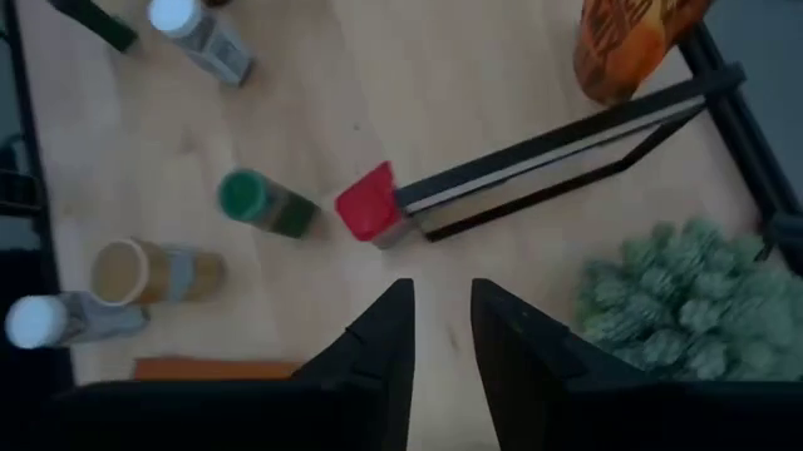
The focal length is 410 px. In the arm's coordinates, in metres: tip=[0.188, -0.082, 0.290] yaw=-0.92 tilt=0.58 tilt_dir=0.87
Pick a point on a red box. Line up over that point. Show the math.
Red box: pixel (366, 202)
Going straight down, the gripper lands at: (459, 305)
Error right in the picture ≈ -0.073 m
Error up in the picture ≈ 0.084 m
Picture right, in the arm's axes = (cos(yaw), sin(yaw)) = (cos(-0.92), sin(-0.92)) = (0.606, -0.796)
Picture up, in the arm's axes = (-sin(yaw), cos(yaw)) = (0.796, 0.606)
Move = error right · picture right + error up · picture up = -0.073 · (0.606, -0.796) + 0.084 · (0.796, 0.606) = (0.023, 0.109) m
Goal = tip + move = (0.188, -0.082) + (0.023, 0.109) = (0.211, 0.027) m
Length of the move = √(0.023² + 0.109²) = 0.111 m
Lined up before moving (within 0.02 m)? 0.111 ≥ 0.02, so no
